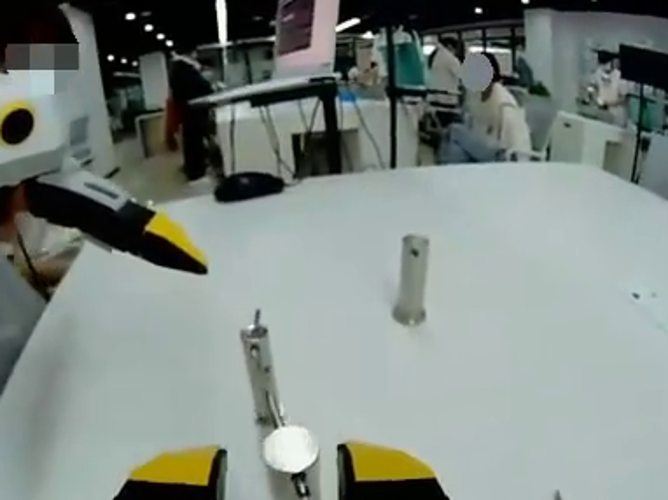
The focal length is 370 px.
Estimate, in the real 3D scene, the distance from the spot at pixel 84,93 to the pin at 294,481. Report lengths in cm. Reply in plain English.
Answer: A straight line from the spot at pixel 84,93 to the pin at 294,481 would be 493.6 cm long.
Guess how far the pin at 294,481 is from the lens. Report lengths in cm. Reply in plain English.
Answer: Measured from the camera, the pin at 294,481 is 10.2 cm away.
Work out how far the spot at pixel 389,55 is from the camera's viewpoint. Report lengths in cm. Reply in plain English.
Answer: The camera sees the spot at pixel 389,55 at a depth of 172.3 cm.
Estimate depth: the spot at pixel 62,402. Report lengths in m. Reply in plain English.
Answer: The spot at pixel 62,402 appears at a camera distance of 0.189 m.
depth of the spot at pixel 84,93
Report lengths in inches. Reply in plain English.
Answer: The spot at pixel 84,93 lies at roughly 137.5 in from the camera.
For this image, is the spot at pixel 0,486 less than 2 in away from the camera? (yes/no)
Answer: No.
